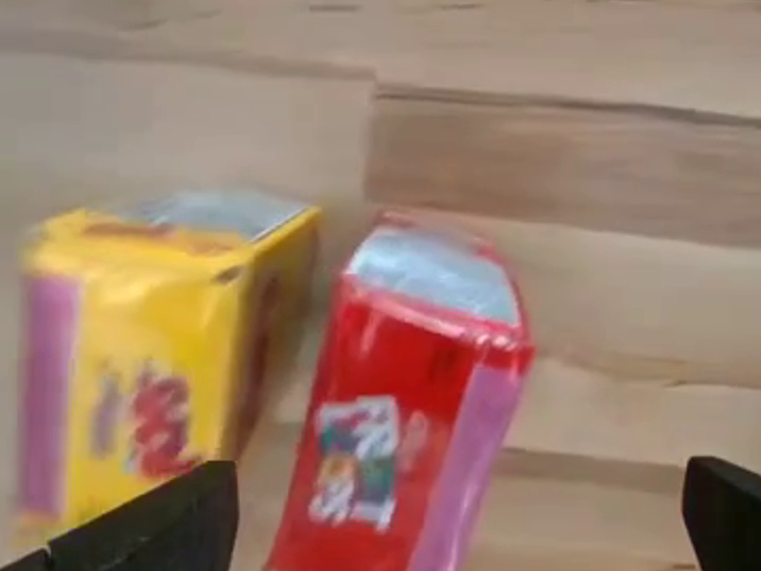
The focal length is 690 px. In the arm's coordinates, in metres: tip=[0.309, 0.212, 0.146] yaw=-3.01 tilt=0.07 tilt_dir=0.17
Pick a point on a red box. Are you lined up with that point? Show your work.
Red box: at (395, 414)
Spot straight below the gripper: (465, 409)
Offset right in the image ≈ -0.013 m
Offset up in the image ≈ -0.001 m
Image right, in the arm's axes = (cos(yaw), sin(yaw)) = (cos(-3.01), sin(-3.01)) = (-0.991, -0.131)
Image up, in the arm's axes = (-sin(yaw), cos(yaw)) = (0.131, -0.991)
Move = offset right * image right + offset up * image up = -0.013 * (-0.991, -0.131) + (-0.001) * (0.131, -0.991) = (0.013, 0.003) m
New position = tip + move = (0.309, 0.212) + (0.013, 0.003) = (0.322, 0.215) m
Length of the move = sqrt(0.013^2 + 0.003^2) = 0.013 m
Lined up (within 0.02 m)? 0.013 < 0.02, so yes
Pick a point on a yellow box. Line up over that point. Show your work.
Yellow box: at (147, 359)
Spot straight below the gripper: (465, 409)
Offset right in the image ≈ -0.061 m
Offset up in the image ≈ 0.010 m
Image right, in the arm's axes = (cos(yaw), sin(yaw)) = (cos(-3.01), sin(-3.01)) = (-0.991, -0.131)
Image up, in the arm's axes = (-sin(yaw), cos(yaw)) = (0.131, -0.991)
Move = offset right * image right + offset up * image up = -0.061 * (-0.991, -0.131) + 0.010 * (0.131, -0.991) = (0.062, -0.002) m
New position = tip + move = (0.309, 0.212) + (0.062, -0.002) = (0.371, 0.210) m
Length of the move = sqrt(0.062^2 + (-0.002)^2) = 0.062 m
Lined up already (within 0.02 m)? 0.062 >= 0.02, so no
